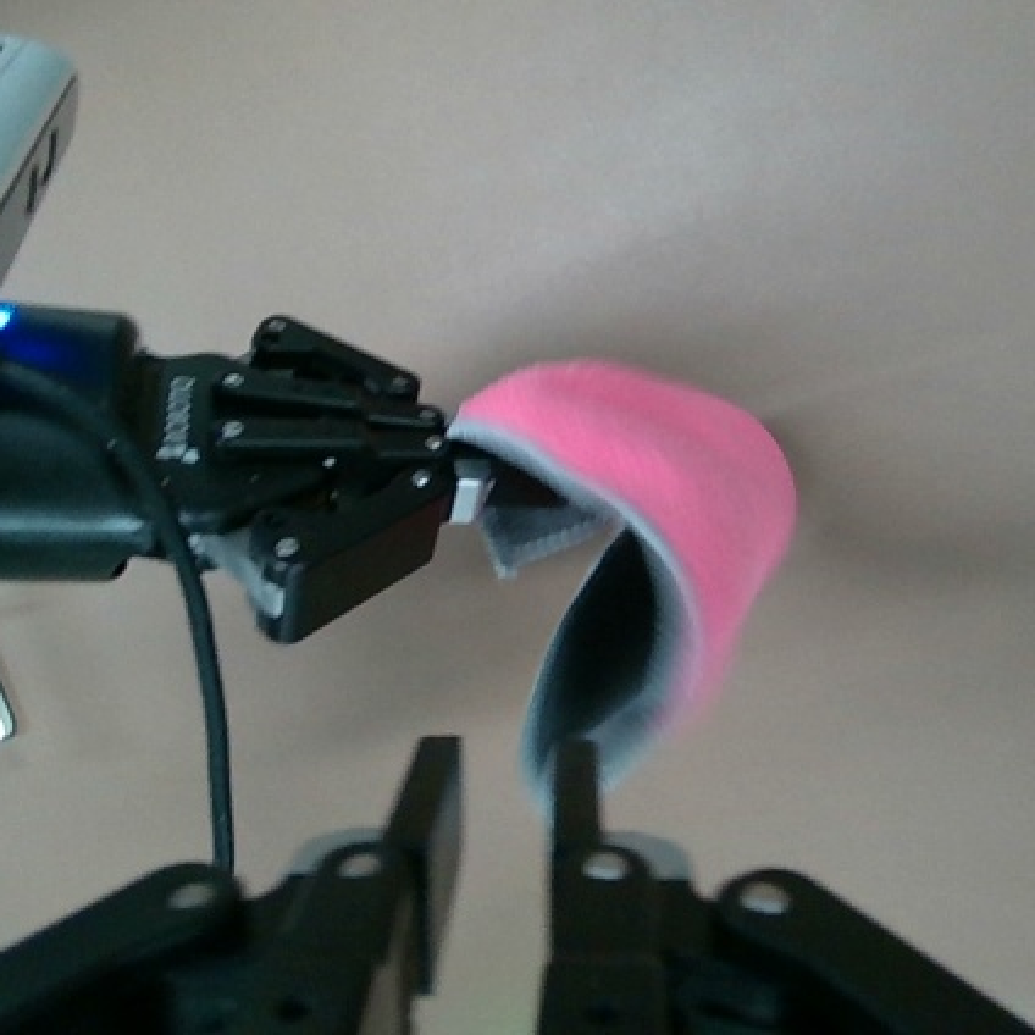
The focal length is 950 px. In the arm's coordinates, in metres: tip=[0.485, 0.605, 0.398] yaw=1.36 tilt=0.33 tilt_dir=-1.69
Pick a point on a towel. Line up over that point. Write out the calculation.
Towel: pixel (652, 538)
Going straight down, the gripper lands at: (690, 567)
Gap right in the image ≈ -0.011 m
Gap up in the image ≈ 0.010 m
Image right, in the arm's axes = (cos(yaw), sin(yaw)) = (cos(1.36), sin(1.36)) = (0.209, 0.978)
Image up, in the arm's axes = (-sin(yaw), cos(yaw)) = (-0.978, 0.209)
Move = gap right × image right + gap up × image up = -0.011 × (0.209, 0.978) + 0.010 × (-0.978, 0.209) = (-0.012, -0.009) m
Goal = tip + move = (0.485, 0.605) + (-0.012, -0.009) = (0.473, 0.596) m
Length of the move = √((-0.012)² + (-0.009)²) = 0.015 m
Lined up already (within 0.02 m)? 0.015 < 0.02, so yes
